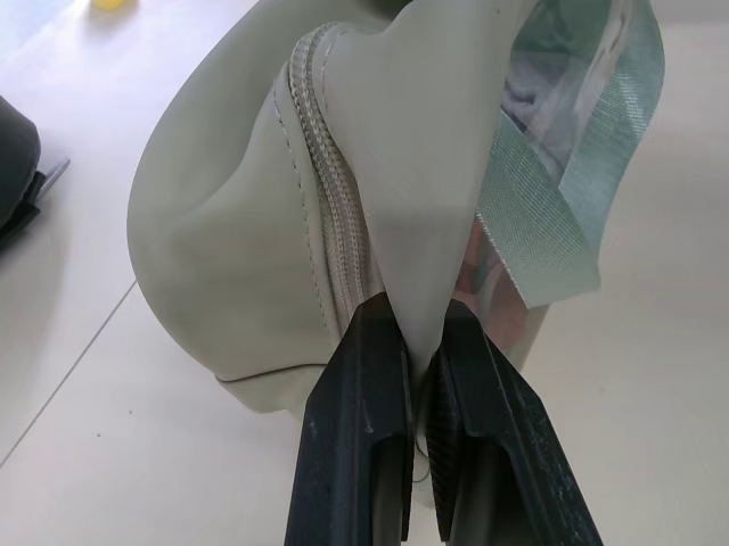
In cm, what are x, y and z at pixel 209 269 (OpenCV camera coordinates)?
(-3.7, -0.2, 10.7)

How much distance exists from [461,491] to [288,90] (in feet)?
0.254

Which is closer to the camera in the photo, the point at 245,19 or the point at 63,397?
the point at 245,19

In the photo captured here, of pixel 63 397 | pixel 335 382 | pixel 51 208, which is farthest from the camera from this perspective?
pixel 51 208

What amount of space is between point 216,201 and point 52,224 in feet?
1.009

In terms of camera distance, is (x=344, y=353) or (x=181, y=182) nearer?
(x=344, y=353)

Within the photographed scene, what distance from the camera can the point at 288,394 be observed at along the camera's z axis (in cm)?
14.9

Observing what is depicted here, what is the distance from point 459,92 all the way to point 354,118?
0.019 m

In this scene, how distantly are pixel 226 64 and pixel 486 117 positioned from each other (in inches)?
2.77

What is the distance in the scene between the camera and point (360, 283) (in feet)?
0.348

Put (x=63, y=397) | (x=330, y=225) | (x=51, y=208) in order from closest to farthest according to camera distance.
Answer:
(x=330, y=225) < (x=63, y=397) < (x=51, y=208)

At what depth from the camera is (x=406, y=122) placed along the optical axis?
73 mm

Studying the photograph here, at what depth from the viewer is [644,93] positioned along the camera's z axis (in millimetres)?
168

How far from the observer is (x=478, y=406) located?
0.207 ft

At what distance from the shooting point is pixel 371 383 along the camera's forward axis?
64 millimetres

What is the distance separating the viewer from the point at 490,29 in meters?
0.072

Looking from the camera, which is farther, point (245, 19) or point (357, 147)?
point (245, 19)

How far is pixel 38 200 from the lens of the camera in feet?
1.153

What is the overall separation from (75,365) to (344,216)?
9.46 inches

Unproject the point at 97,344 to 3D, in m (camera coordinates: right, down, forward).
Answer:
(-0.158, 0.040, 0.262)

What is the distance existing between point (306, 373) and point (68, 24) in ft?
1.995

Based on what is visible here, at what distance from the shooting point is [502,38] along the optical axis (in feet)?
0.242

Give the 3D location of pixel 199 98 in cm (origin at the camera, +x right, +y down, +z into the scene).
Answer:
(-4.0, -4.3, 10.8)
